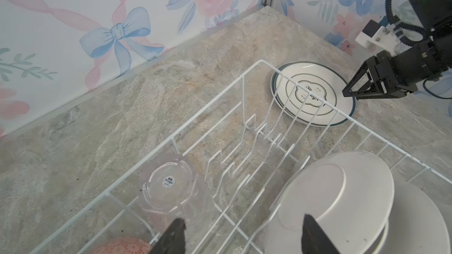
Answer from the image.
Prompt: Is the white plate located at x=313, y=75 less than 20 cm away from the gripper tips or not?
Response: no

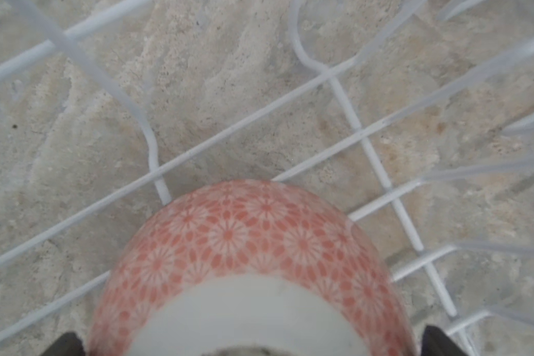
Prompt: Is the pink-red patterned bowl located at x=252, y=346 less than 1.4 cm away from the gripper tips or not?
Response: no

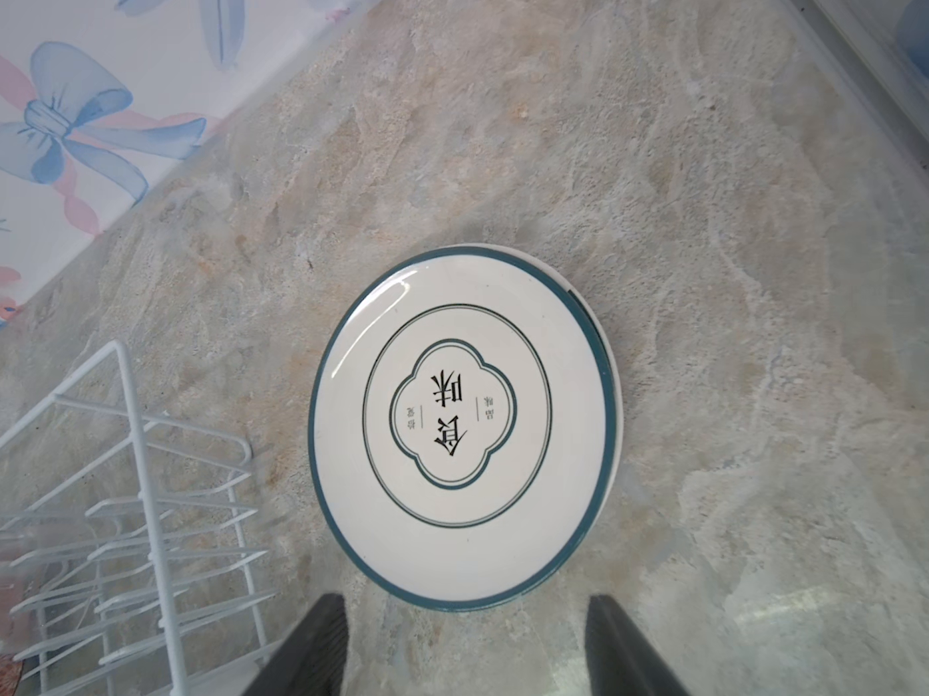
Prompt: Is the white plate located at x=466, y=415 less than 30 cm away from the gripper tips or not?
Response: yes

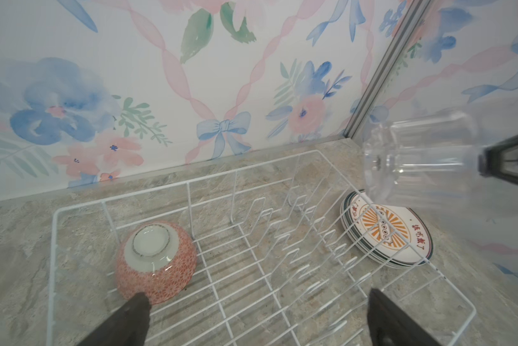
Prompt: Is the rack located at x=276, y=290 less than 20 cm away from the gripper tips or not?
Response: no

